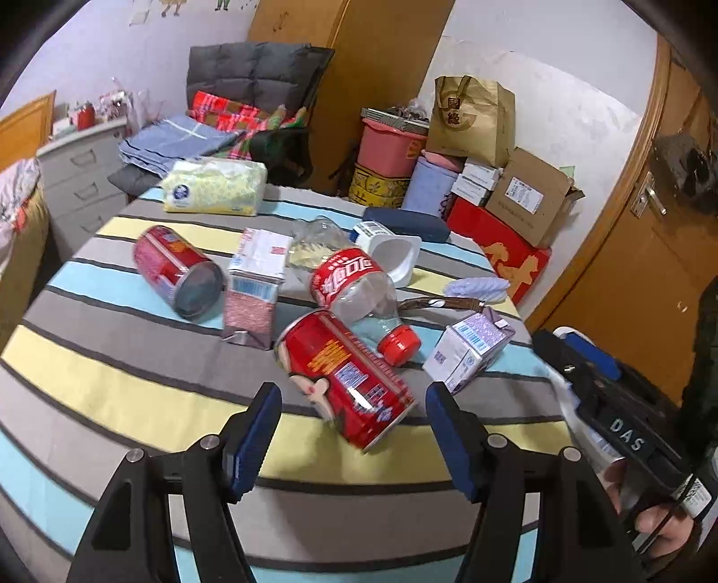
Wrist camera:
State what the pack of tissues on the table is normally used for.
Wiping hands, faces or surfaces.
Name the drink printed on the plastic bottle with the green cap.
The bottle's cap is red, not green; its label is Coca-Cola in Chinese.
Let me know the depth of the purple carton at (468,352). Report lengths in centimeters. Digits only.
18.0
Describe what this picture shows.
A two-fingered gripper is held over a striped table scattered with drink cans, small cartons, a plastic bottle and other items, in a room with a chair, drawers, stacked boxes and a wooden door.
